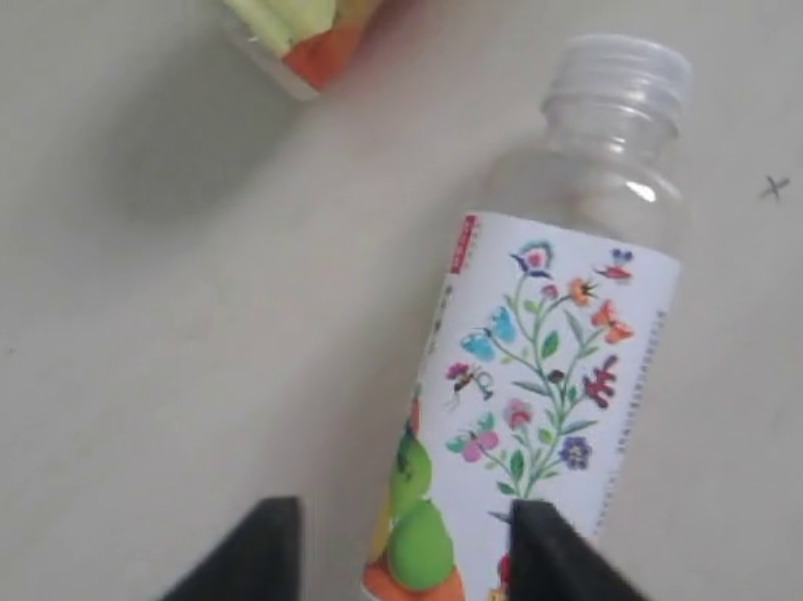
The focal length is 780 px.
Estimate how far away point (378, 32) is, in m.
0.28
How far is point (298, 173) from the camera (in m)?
0.28
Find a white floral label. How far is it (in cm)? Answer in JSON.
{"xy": [551, 318], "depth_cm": 20.4}
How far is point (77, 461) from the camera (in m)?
0.30
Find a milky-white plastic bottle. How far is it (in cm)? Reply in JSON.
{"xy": [571, 230], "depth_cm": 20.5}
